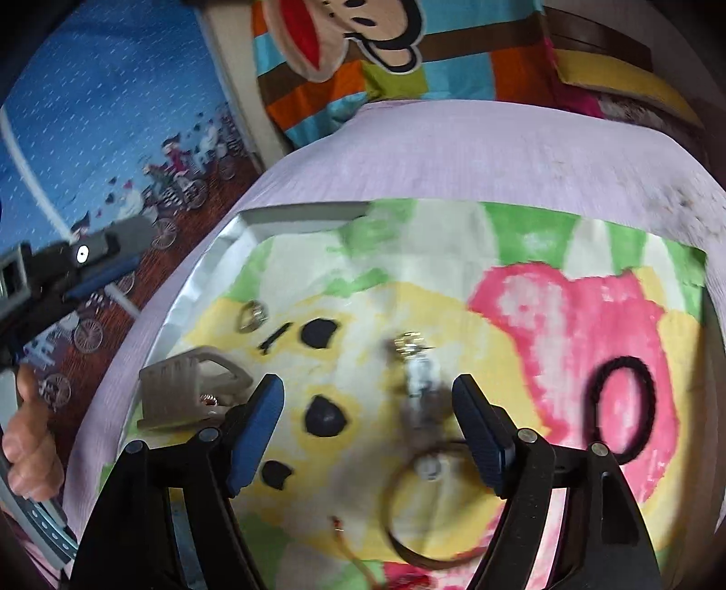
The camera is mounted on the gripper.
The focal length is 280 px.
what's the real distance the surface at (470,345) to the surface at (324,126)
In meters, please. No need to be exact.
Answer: ~1.12 meters
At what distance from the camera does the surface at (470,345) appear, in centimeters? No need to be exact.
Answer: ~13 centimeters
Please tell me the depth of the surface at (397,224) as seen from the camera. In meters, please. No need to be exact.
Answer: ~0.15 meters
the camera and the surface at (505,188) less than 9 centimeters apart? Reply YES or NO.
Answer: NO
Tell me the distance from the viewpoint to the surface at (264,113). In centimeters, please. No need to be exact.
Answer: ~95 centimeters
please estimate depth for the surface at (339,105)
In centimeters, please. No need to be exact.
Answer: ~85 centimeters
